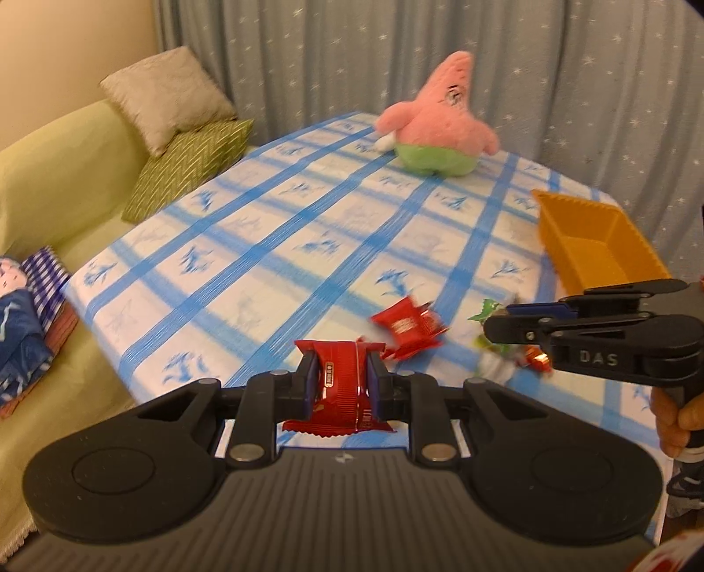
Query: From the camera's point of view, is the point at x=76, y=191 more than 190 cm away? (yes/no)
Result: No
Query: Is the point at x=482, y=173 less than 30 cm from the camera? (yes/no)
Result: No
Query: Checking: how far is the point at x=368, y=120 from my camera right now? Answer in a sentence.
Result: The camera is 83.3 cm from the point at x=368, y=120.
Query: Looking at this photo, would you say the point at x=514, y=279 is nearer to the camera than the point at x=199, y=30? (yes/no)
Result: Yes
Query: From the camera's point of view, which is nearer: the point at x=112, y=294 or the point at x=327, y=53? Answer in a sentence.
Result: The nearer one is the point at x=112, y=294.
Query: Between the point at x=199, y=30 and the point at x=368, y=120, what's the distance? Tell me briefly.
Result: Around 93.5 cm, point to point.
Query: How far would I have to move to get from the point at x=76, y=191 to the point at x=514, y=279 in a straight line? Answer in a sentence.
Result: The distance is about 130.1 cm.
